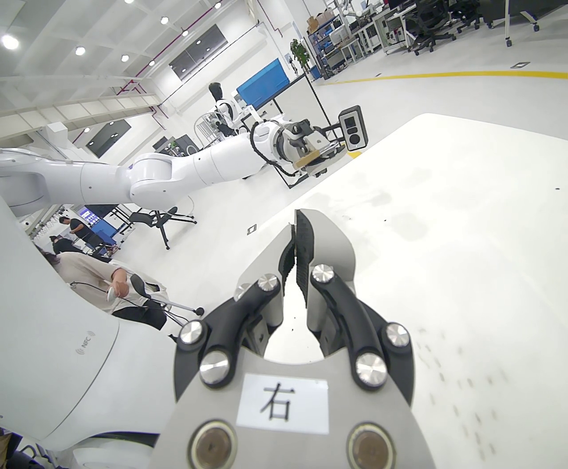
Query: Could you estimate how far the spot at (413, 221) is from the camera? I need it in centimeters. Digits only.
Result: 36
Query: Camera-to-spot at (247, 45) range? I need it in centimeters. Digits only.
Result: 523
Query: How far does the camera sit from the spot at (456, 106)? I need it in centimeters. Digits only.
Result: 185
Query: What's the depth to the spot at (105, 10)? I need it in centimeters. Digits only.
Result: 276
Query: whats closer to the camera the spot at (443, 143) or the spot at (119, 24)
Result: spot at (443, 143)
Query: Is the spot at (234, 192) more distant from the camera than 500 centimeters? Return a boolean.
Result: False
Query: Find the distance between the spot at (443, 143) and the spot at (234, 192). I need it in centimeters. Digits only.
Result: 350
